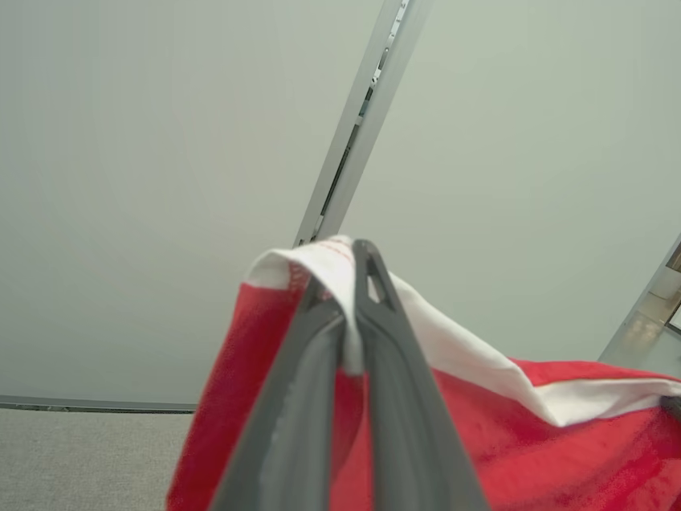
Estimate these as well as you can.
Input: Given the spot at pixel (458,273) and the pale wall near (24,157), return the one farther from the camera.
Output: The spot at pixel (458,273)
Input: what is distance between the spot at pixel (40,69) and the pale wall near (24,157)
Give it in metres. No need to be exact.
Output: 0.13 m
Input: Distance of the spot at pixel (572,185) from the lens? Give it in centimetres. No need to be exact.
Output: 90 cm
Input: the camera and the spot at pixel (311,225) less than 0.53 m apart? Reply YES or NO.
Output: NO
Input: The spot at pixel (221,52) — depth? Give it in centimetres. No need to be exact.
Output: 57 cm
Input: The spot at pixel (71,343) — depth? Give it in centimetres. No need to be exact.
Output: 70 cm
